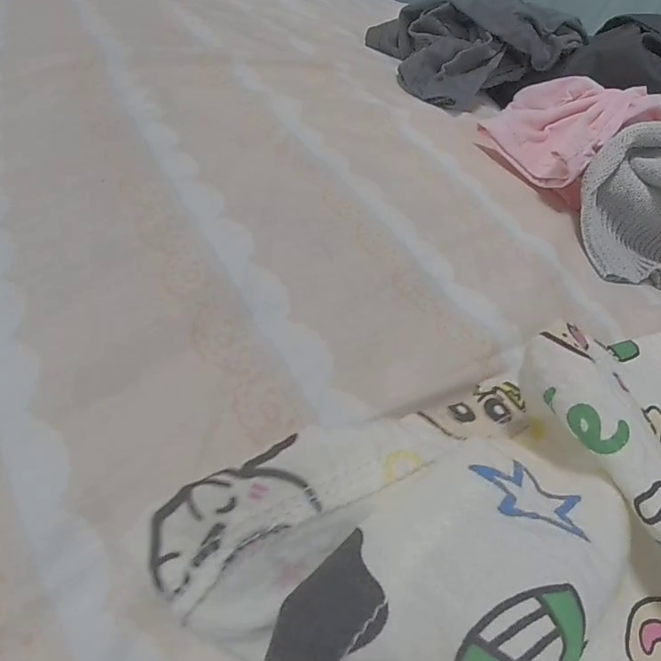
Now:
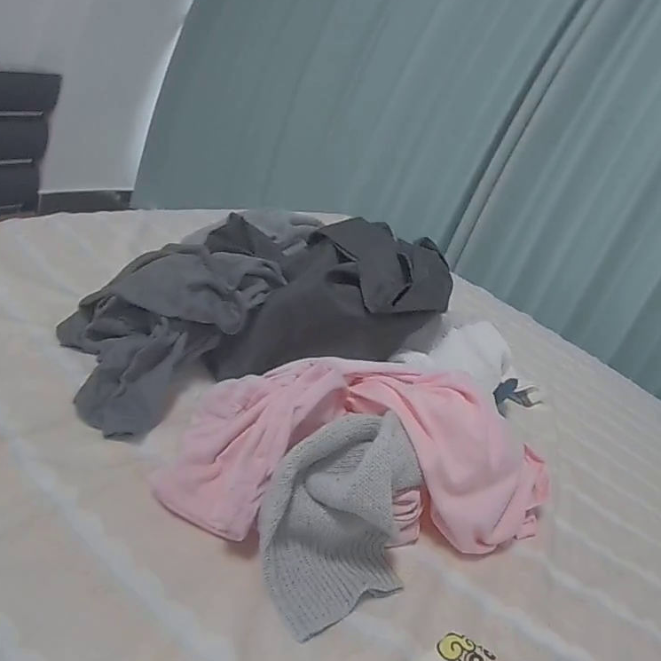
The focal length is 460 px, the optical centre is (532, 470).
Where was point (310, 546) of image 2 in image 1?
[616, 219]
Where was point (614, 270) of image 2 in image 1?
out of view
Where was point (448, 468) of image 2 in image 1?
out of view
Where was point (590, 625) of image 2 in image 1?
out of view
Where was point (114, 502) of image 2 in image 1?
[442, 134]
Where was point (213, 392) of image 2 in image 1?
[542, 87]
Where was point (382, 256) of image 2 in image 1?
out of view
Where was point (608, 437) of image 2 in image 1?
out of view
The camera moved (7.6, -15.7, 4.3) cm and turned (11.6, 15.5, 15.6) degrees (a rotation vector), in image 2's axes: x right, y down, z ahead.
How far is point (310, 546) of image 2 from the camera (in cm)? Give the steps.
Match in image 1: (616, 219)
Lens distortion: too large to triangulate
Depth by eye ≈ 26.7 cm
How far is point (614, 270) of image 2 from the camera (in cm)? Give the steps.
Match in image 1: out of view, so can't triangulate
Depth by eye ≈ 134.2 cm
